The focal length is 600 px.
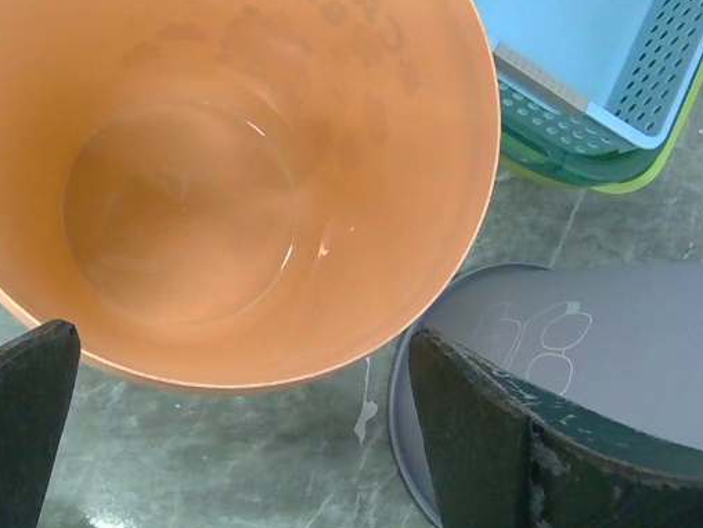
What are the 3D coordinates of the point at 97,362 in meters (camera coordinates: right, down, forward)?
(-0.088, 0.034, 0.198)

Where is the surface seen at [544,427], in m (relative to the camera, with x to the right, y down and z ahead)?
(0.026, 0.023, 0.087)

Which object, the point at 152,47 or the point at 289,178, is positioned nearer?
the point at 152,47

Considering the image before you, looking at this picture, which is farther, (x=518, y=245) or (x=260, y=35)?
(x=518, y=245)

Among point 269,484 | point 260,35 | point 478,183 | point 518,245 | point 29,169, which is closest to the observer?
point 478,183

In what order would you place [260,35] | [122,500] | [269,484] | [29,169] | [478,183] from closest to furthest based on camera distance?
[478,183] → [29,169] → [260,35] → [122,500] → [269,484]

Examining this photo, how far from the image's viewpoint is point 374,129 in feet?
1.207

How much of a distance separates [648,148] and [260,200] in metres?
0.288

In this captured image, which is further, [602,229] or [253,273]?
[602,229]

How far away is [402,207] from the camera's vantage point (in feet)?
1.096

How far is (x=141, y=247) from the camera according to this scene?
1.447 feet

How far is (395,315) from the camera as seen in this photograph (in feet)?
0.857

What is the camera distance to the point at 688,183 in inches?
25.15

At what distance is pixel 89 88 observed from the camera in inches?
15.08

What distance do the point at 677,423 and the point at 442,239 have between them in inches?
5.09

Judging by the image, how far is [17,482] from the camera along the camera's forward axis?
106 mm

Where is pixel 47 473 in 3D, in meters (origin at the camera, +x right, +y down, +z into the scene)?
(-0.066, 0.045, 0.121)

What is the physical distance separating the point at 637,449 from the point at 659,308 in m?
0.273

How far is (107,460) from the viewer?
41.8 centimetres

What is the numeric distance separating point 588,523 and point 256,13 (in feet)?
1.177

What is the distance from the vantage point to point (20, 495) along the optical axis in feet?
0.353

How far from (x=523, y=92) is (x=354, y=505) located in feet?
1.118

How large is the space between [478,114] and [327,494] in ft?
1.067
